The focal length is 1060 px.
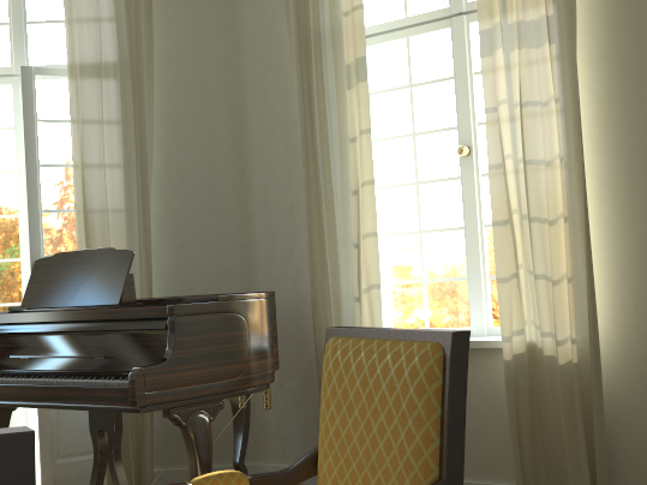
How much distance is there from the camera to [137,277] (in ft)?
21.3

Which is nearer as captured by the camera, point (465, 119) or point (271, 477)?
point (271, 477)

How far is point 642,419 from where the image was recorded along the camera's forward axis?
531 cm

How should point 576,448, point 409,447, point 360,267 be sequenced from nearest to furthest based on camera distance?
1. point 409,447
2. point 576,448
3. point 360,267

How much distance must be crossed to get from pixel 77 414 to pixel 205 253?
51.5 inches

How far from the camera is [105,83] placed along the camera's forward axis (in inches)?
256

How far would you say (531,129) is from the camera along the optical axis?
5.45m

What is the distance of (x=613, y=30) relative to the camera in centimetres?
539

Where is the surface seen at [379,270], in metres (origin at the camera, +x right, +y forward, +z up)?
(0.31, 5.97, -0.16)

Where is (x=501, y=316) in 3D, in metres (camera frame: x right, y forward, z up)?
(0.90, 5.54, -0.38)

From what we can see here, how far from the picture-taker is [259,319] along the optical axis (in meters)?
4.94

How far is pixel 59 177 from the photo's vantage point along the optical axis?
22.0ft

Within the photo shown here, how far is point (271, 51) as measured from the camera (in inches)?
261

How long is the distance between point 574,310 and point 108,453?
7.73ft

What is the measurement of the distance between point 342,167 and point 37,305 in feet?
6.34

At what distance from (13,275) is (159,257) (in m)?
1.01

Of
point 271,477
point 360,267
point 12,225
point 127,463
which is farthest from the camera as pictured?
point 12,225

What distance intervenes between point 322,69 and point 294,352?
1718 millimetres

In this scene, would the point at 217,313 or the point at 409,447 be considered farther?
the point at 217,313

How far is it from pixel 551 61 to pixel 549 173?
1.80 feet

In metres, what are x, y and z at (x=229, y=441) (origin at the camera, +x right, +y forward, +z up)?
(-0.59, 6.69, -1.25)

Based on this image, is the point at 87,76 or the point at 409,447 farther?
the point at 87,76

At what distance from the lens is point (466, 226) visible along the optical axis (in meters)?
6.18
